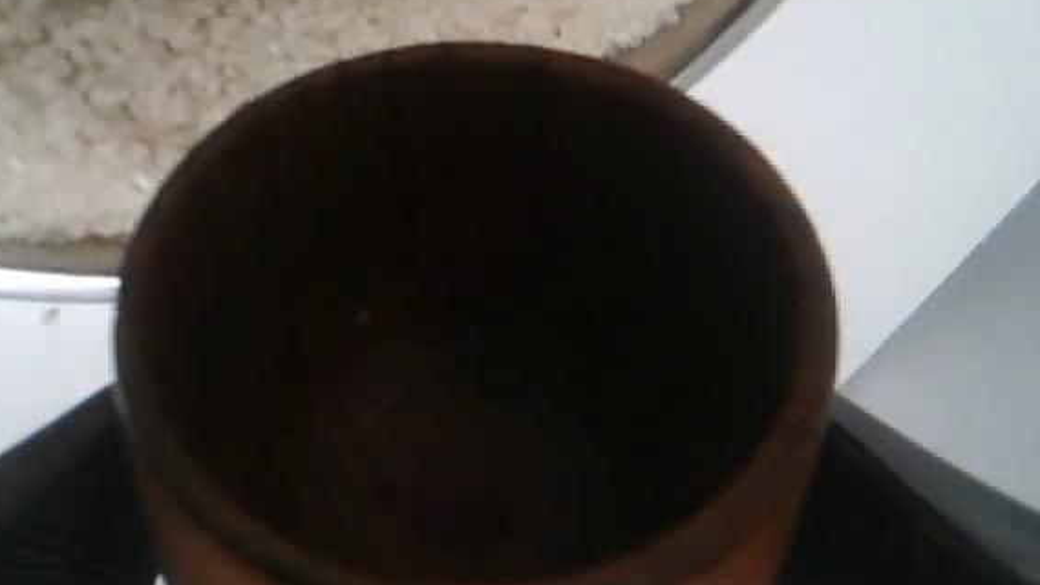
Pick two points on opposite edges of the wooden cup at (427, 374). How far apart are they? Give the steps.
True size ≈ 6.6 cm
Edges: (119, 374), (832, 374)
Size in the image = 832 - 119 = 713 px
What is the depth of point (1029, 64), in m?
0.315
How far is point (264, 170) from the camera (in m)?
0.107
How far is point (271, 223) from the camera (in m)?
0.111
